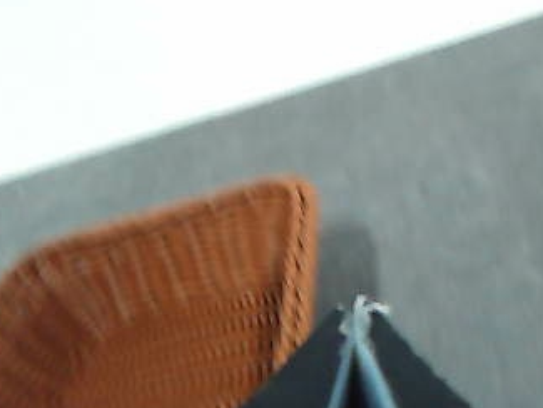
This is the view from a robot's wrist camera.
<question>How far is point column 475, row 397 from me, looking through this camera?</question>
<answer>34.0 cm</answer>
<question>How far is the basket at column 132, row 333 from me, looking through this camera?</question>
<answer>47.3 cm</answer>
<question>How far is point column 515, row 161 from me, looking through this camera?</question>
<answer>50.4 cm</answer>
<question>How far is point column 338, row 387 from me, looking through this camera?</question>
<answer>9.9 cm</answer>
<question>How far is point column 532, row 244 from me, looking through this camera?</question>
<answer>41.9 cm</answer>
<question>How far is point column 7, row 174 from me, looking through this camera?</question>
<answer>81.4 cm</answer>
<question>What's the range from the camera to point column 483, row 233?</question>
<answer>44.5 cm</answer>
